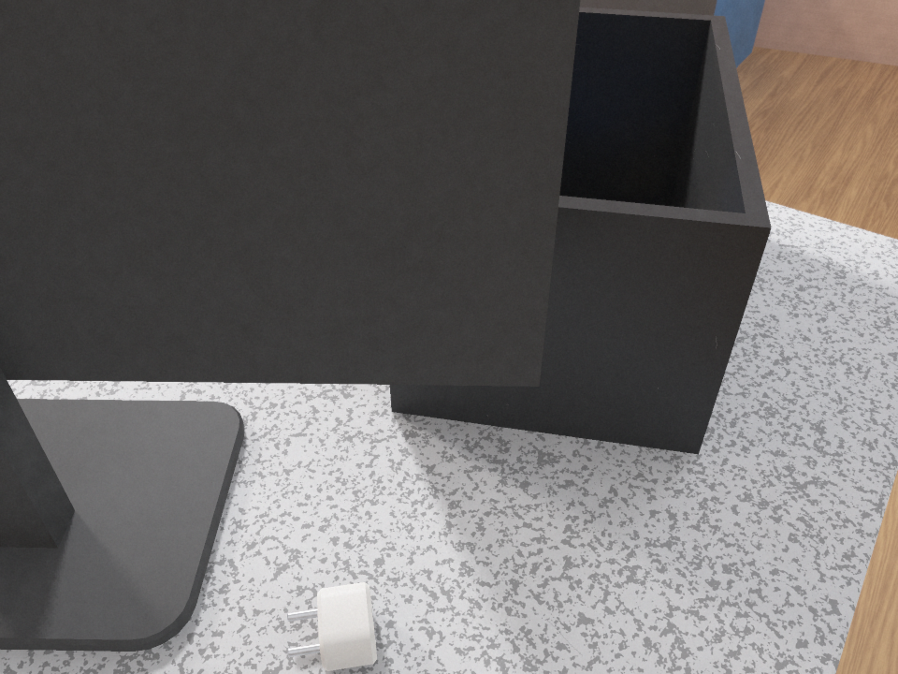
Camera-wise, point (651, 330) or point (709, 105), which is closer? Point (651, 330)
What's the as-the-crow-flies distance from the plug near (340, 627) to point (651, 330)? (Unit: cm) Around 22.8cm
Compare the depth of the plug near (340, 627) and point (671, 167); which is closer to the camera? The plug near (340, 627)
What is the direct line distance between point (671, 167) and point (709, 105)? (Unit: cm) Around 13.0cm
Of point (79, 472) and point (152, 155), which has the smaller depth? Point (152, 155)
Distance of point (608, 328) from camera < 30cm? No
